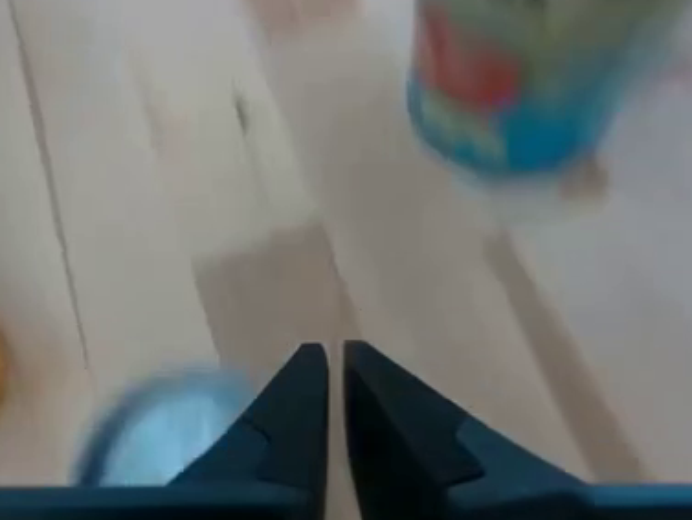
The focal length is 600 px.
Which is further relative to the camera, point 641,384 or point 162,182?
point 162,182

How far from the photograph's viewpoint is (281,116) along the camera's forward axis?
21.3 cm

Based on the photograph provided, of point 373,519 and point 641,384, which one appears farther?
point 641,384

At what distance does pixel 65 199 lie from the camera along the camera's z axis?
0.211m

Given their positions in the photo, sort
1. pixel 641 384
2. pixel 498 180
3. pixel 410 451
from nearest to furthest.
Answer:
pixel 410 451 → pixel 641 384 → pixel 498 180

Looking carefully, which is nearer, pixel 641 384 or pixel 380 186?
pixel 641 384

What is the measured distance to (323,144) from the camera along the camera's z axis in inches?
8.23

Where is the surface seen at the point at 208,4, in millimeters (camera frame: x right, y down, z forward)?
(-55, -101, 230)

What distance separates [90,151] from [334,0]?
0.108m

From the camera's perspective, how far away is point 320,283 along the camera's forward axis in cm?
19.4

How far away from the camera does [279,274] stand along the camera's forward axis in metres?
0.196

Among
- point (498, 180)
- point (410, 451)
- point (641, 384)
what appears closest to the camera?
point (410, 451)

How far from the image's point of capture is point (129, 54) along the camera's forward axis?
226 millimetres

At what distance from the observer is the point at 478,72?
16.0 centimetres

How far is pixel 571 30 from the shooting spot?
0.137 m

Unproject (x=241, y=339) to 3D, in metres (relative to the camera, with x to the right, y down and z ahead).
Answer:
(-0.034, 0.026, 0.191)

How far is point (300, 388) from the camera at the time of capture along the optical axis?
0.275 ft

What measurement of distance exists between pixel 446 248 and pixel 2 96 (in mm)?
184

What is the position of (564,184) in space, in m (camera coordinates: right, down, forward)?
(0.068, -0.024, 0.198)

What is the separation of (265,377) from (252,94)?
10.3cm

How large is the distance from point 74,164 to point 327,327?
0.115 m

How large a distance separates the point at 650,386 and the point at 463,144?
0.088 meters

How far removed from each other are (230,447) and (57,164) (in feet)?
0.616
